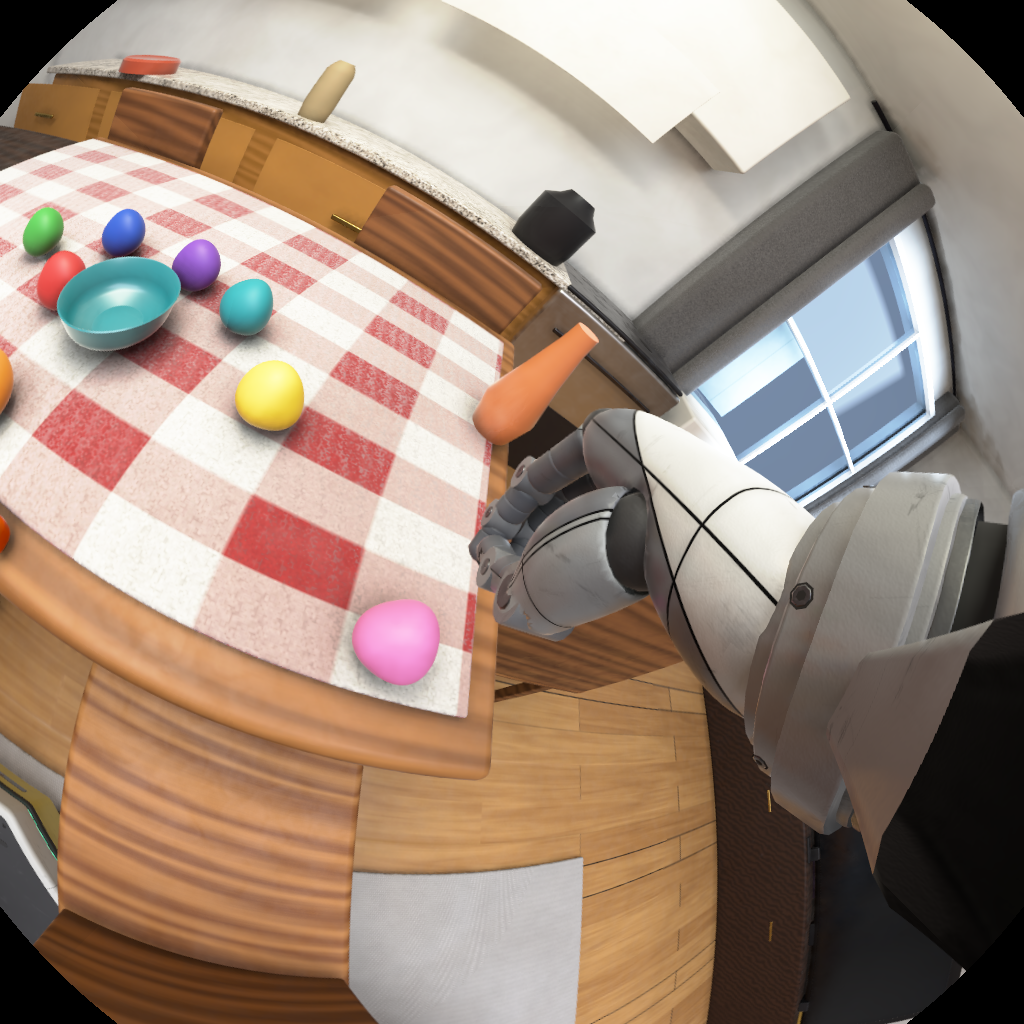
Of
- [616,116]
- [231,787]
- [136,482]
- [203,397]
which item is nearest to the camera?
[136,482]

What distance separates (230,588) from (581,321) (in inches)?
47.92

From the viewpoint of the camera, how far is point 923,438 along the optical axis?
1553mm

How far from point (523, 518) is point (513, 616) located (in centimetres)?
7.6

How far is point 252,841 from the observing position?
28.7 cm

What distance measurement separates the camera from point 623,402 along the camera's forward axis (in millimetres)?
1387

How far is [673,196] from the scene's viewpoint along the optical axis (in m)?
1.090

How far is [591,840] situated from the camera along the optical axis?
3.528ft

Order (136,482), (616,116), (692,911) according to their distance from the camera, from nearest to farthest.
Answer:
1. (136,482)
2. (616,116)
3. (692,911)

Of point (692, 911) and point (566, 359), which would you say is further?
point (692, 911)

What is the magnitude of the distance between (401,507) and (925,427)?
3271mm

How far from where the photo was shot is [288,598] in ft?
0.901

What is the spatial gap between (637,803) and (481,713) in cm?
154.9

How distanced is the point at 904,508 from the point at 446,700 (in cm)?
35.3

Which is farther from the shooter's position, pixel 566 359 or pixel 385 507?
pixel 566 359

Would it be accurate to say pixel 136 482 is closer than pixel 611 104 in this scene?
Yes

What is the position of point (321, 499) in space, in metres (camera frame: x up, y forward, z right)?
(0.012, 0.340, -0.181)

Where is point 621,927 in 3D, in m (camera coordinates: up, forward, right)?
(-1.670, 0.873, 0.440)

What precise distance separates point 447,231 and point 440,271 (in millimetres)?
92

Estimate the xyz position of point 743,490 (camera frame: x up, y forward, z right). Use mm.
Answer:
(4, 65, 44)

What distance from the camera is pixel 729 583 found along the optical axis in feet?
0.183

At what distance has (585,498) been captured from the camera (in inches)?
3.75

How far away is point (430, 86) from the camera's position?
78.0 cm
